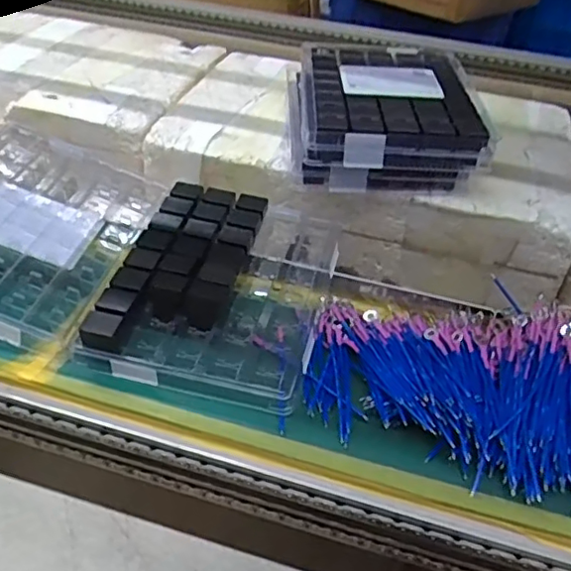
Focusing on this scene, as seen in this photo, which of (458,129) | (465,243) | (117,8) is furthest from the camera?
(117,8)

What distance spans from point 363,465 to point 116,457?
179mm

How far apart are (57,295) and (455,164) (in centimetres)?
37.3

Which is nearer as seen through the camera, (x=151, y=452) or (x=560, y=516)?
(x=560, y=516)

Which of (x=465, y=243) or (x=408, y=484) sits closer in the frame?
(x=408, y=484)

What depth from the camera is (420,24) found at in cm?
149.7

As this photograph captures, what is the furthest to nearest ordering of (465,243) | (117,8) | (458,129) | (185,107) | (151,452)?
(117,8), (185,107), (465,243), (458,129), (151,452)

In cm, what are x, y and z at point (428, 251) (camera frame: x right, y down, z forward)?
(14.7, -3.5, 60.7)

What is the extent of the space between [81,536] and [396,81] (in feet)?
1.66

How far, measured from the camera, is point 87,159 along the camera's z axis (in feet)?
1.93

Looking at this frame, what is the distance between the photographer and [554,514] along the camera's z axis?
1.223ft

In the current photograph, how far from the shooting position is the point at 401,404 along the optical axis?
0.42 m

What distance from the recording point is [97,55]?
31.19 inches

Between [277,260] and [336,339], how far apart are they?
4.00 inches

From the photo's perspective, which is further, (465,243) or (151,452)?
(465,243)

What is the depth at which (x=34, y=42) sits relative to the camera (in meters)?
0.82

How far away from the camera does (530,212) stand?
561 millimetres

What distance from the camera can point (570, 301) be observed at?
24.82 inches

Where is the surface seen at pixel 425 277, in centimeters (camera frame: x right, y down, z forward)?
(14.9, -0.9, 62.5)

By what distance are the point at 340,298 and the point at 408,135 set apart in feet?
0.52

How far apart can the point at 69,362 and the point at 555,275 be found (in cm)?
46.0

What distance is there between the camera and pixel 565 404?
430 millimetres

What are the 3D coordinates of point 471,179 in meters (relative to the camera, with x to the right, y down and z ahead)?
(0.183, -0.104, 0.582)
